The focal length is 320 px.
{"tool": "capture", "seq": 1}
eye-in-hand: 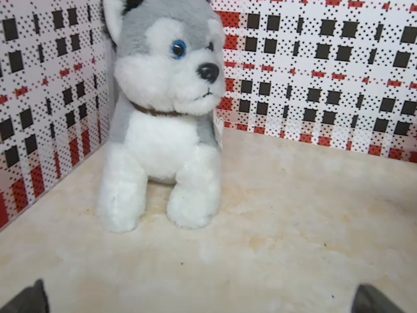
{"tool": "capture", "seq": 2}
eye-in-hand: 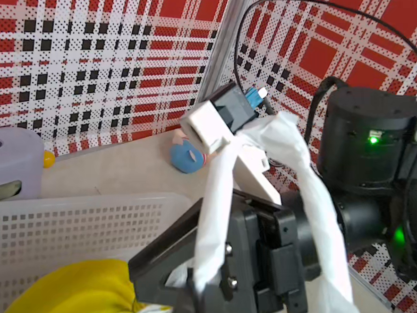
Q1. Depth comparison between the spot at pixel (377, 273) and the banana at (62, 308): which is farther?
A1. spot at pixel (377, 273)

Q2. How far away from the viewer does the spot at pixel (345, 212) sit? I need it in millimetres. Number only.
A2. 245

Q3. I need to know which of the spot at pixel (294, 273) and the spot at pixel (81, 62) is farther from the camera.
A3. spot at pixel (81, 62)

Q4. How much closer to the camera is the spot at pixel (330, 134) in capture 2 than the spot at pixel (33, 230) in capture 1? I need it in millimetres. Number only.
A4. 81

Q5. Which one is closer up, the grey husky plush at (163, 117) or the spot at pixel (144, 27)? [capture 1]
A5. spot at pixel (144, 27)

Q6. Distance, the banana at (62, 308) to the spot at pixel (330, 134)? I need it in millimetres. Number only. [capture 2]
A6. 361

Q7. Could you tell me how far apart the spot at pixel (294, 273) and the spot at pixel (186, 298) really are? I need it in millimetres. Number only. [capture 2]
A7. 136

